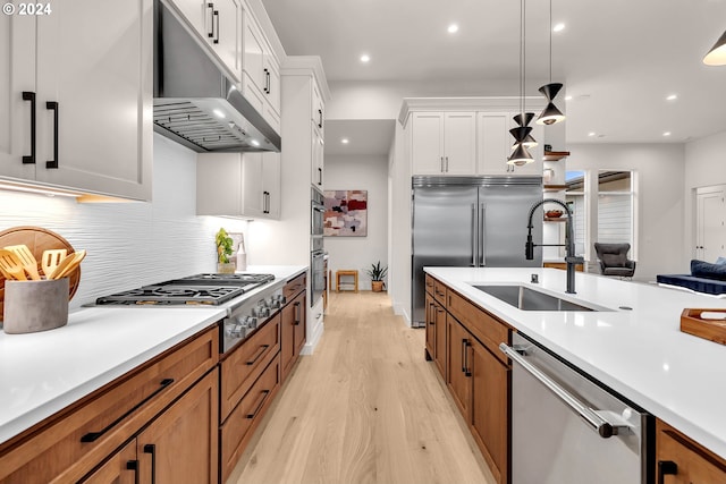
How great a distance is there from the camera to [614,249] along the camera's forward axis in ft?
25.2

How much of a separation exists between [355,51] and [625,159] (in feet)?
25.1

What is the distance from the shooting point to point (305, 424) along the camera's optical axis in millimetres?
2184

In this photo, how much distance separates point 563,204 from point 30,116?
217 cm

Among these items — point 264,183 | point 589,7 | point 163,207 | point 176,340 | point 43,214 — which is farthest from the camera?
point 589,7

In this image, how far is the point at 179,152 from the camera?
2.30m

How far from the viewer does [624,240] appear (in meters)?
8.66

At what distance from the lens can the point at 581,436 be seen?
0.92 meters

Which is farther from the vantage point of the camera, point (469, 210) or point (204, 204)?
point (469, 210)

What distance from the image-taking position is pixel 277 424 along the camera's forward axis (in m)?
2.18

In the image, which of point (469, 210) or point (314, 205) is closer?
point (314, 205)

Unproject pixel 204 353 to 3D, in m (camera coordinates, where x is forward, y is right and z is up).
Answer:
(1.30, -0.57, -0.40)

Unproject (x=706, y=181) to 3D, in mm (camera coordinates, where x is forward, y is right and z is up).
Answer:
(8102, 7754, 1359)

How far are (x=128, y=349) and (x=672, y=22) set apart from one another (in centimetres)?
561

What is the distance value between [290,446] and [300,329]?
4.03 ft

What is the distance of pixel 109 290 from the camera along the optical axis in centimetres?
165

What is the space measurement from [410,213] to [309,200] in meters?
1.64

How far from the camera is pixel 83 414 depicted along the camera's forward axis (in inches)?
29.1

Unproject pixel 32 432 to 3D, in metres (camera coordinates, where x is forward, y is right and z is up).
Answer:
(0.63, -0.58, -0.33)

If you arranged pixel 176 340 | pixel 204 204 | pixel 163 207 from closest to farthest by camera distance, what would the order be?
pixel 176 340 → pixel 163 207 → pixel 204 204

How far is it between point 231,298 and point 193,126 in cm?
104

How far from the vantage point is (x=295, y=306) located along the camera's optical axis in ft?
9.60

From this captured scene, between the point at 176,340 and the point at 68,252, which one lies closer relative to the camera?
the point at 176,340
